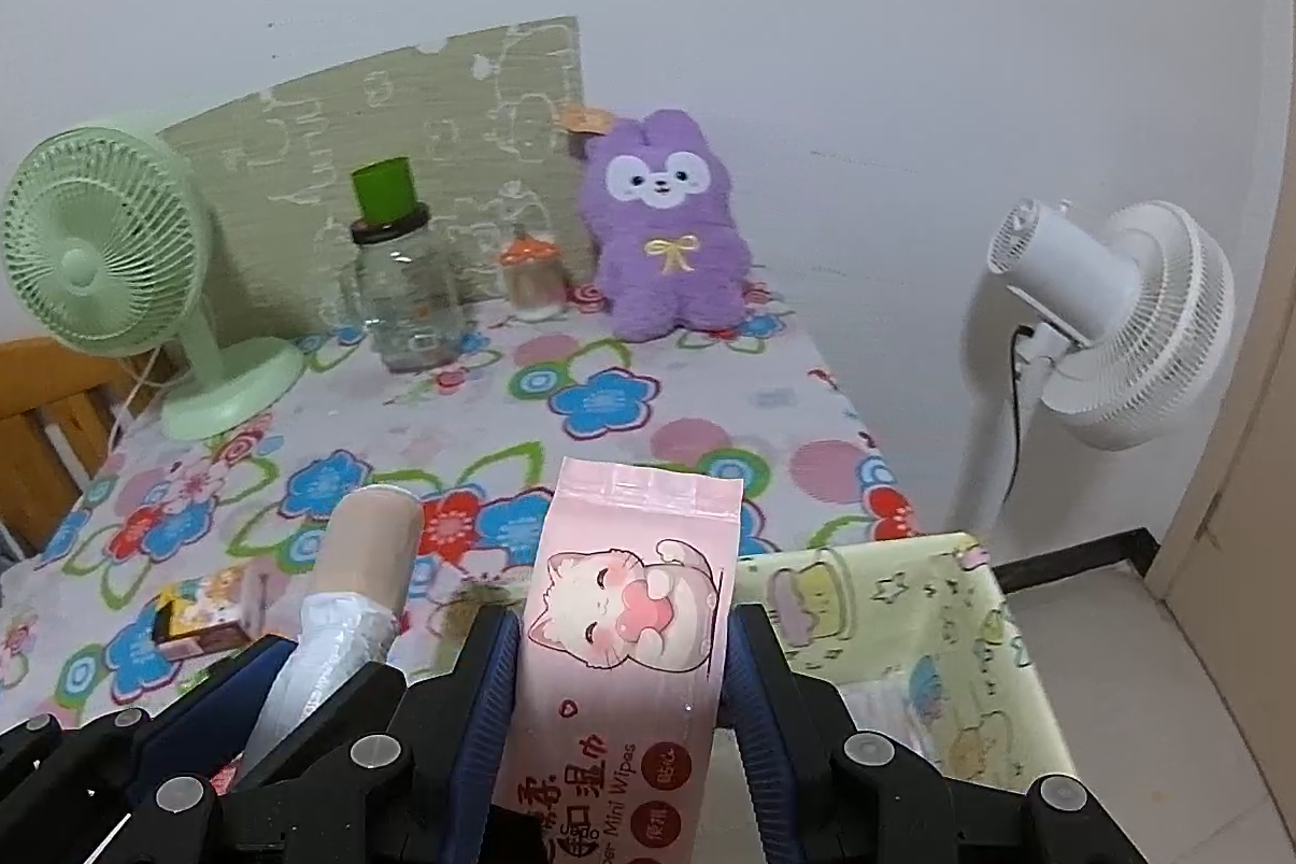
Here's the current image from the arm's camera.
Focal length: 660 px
(1) Splitting the image with a vertical line between the purple plush bunny and the white fan, is the purple plush bunny in the right or left part?
Solution: left
(2) Is the white fan neither right of the centre nor in the exact middle of the photo?
Solution: no
(3) To protect a centred gripper from the yellow cartoon-print fabric bin at column 914, row 615, on which side should a bumper pad go, left or right?
Solution: right
